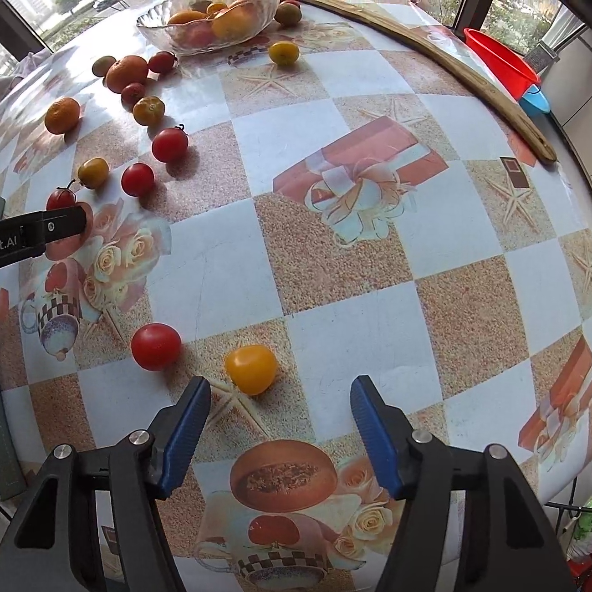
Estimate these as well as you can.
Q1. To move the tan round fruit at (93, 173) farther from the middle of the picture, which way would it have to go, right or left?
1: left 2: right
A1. 1

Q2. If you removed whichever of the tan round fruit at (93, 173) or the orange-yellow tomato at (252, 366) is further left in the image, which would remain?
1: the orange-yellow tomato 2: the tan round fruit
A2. 1

